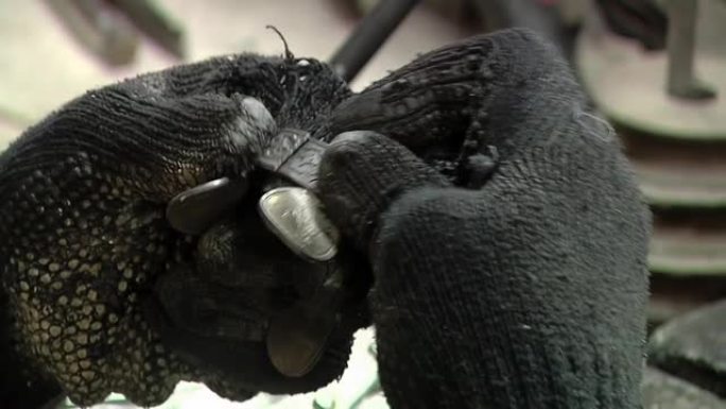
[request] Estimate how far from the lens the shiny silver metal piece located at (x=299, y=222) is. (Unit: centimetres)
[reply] 41.8
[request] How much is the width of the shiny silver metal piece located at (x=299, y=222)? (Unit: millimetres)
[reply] 15
